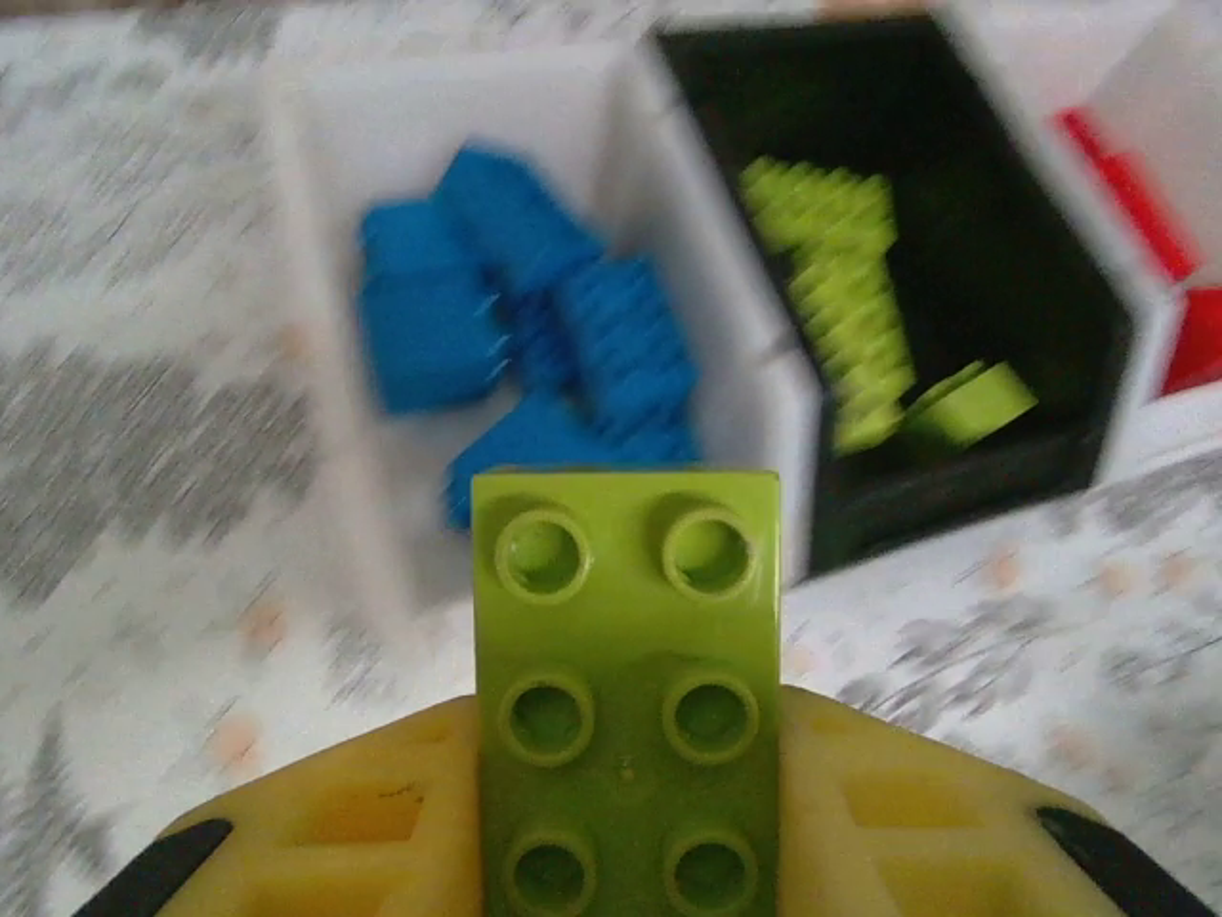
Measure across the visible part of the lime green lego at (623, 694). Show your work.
Physical size: about 3.0 cm
Edges: (478, 694), (778, 694)
Apparent size = 778 - 478 = 300 px
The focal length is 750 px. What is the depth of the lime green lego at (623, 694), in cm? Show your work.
Distance from the camera = focal length * physical size / apparent size = 750 * 3.0 / 300 = 7.5 cm
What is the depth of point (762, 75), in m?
0.26
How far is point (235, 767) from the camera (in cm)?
20.9
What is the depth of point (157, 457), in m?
0.24
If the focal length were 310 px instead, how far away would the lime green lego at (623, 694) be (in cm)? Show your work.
Distance from the camera = focal length * physical size / apparent size = 310 * 3.0 / 300 = 3.1 cm
